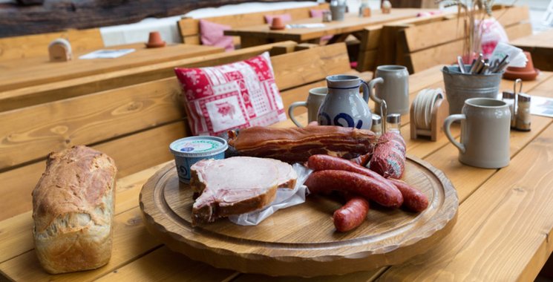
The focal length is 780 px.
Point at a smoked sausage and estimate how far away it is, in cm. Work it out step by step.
Position in the image: (346, 165)
Endpoints: (312, 156), (427, 202)
Size in the image = √((427 - 312)² + (202 - 156)²) = 124 px
Real size ≈ 20.4 cm
Depth = focal length · real size / size in the image = 780 · 20.4 / 124 = 128.3 cm
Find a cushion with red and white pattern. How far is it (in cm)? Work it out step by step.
Position in the image: (231, 96)
Endpoints: (185, 99), (278, 92)
Size in the image = √((278 - 185)² + (99 - 92)²) = 93 px
Real size ≈ 26.5 cm
Depth = focal length · real size / size in the image = 780 · 26.5 / 93 = 222.3 cm
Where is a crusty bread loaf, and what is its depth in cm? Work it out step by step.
Position in the image: (74, 211)
Endpoints: (67, 271), (83, 147)
Size in the image = √((83 - 67)² + (271 - 147)²) = 125 px
Real size ≈ 19.5 cm
Depth = focal length · real size / size in the image = 780 · 19.5 / 125 = 121.7 cm
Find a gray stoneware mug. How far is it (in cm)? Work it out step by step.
Position in the image: (482, 133)
Endpoints: (478, 98), (487, 168)
Size in the image = √((487 - 478)² + (168 - 98)²) = 71 px
Real size ≈ 14.0 cm
Depth = focal length · real size / size in the image = 780 · 14.0 / 71 = 153.8 cm
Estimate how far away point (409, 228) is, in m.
1.199
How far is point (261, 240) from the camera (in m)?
1.171
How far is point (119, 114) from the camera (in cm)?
199.6
